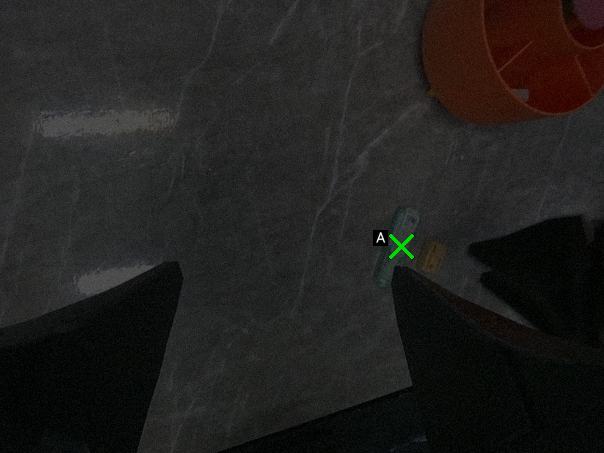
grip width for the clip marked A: 0.026m
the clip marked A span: 0.086m
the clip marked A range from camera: 0.371m
